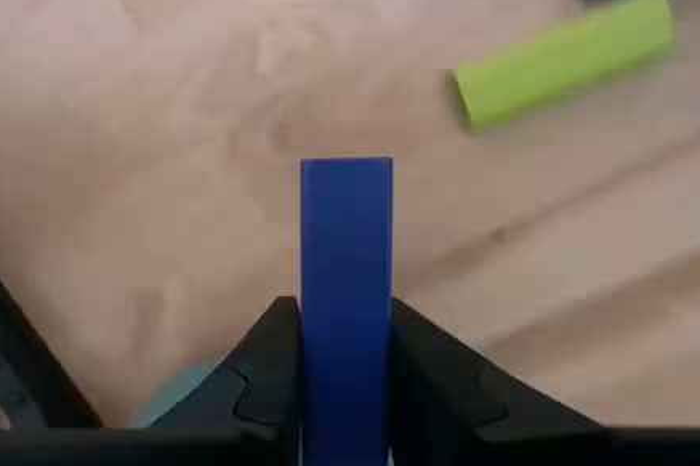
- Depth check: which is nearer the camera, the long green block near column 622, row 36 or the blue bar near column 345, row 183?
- The blue bar.
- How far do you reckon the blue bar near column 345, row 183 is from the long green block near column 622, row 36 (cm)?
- 16.7 centimeters.
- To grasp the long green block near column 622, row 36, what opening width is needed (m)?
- 0.024 meters.
